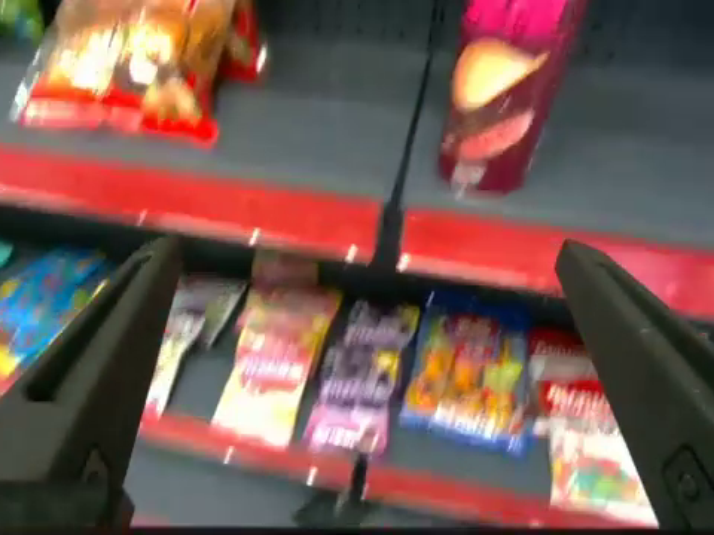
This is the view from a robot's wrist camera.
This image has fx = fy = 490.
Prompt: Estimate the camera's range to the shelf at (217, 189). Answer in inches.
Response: 14 in

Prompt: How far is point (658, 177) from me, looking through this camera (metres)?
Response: 0.37 m

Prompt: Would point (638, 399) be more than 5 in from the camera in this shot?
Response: no

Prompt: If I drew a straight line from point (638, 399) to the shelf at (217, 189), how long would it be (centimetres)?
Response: 31 cm

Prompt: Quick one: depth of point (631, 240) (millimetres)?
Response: 314 mm

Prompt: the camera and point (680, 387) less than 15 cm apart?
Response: yes

